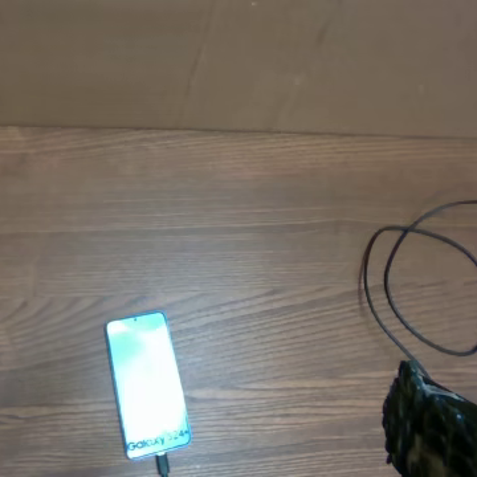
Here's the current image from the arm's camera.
### The phone located at (145,372) sideways from the fingers: how far (inches)? A rough figure will do.
2 in to the left

### What is the depth value of the phone located at (145,372) (inches)? A rough figure will do.
About 20 in

